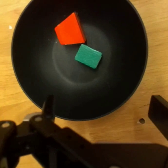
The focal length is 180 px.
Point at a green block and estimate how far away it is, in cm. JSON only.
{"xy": [88, 56], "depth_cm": 24.5}
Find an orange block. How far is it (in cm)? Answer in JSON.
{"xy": [70, 30], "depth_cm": 23.7}
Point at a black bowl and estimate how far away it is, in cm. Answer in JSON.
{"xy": [35, 71], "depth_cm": 26.8}
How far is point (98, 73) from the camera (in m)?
0.280
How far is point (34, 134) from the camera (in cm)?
10.9
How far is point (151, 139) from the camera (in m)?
0.291
